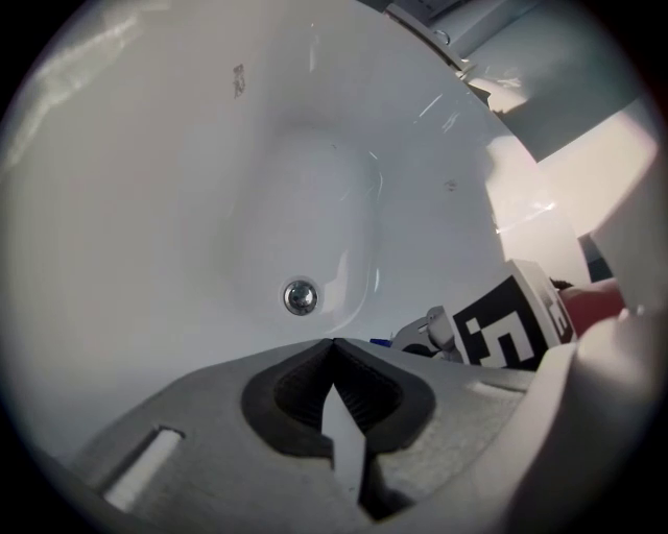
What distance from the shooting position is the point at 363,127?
1.566 feet

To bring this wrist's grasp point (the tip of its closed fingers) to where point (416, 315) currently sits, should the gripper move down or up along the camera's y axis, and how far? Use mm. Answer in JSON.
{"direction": "down", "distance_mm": 55}

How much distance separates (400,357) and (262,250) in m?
0.30

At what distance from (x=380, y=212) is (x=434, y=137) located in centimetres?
30.8

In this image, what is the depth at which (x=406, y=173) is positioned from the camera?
0.43 metres

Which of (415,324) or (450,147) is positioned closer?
(415,324)

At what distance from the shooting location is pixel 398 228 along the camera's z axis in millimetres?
403

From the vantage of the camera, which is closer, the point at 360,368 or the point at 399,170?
the point at 360,368

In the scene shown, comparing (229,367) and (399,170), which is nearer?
(229,367)

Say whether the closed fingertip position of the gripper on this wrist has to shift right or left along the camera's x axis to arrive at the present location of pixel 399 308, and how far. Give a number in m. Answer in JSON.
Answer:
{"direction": "right", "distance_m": 0.141}

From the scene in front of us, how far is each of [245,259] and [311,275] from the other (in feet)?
0.45

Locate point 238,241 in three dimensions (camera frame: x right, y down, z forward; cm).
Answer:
(-18.6, -4.6, 28.2)

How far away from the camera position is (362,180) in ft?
1.62

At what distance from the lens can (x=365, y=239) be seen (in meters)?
0.41

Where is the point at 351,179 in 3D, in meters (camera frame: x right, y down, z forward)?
(0.060, -0.276, 0.474)

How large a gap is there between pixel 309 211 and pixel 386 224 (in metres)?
0.22

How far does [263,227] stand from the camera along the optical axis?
316mm

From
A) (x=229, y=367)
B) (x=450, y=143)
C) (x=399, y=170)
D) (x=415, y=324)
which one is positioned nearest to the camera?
(x=229, y=367)

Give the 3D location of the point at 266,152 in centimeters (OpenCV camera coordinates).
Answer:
(-18.2, -30.9, 36.1)

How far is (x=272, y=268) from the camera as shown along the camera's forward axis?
30.4 centimetres

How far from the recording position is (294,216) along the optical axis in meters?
0.36

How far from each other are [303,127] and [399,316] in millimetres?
680

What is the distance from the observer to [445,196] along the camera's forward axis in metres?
0.33

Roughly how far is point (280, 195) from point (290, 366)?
378 mm

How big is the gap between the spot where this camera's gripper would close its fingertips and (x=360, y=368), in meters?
0.04

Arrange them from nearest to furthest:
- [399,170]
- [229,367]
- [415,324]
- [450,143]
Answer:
[229,367] → [415,324] → [450,143] → [399,170]

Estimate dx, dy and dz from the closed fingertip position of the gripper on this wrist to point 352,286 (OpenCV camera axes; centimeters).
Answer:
(3.7, -0.2, 25.2)
